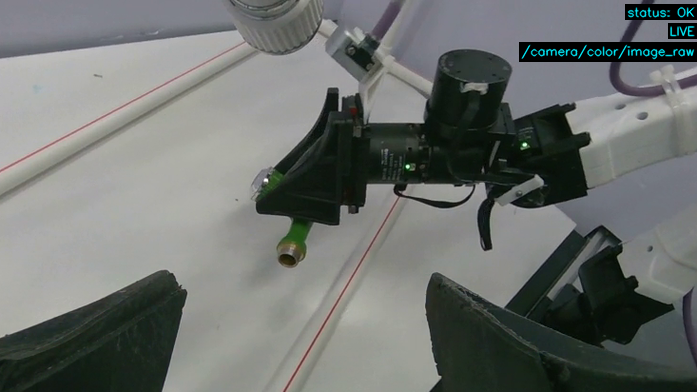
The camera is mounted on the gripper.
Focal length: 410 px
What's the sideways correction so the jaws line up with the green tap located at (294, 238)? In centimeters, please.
The side-to-side move that centers the gripper on the green tap located at (294, 238) is 1.5 cm left.
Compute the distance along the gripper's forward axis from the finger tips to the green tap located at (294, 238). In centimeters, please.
To be level with the green tap located at (294, 238), the gripper must still advance 15.1 cm.
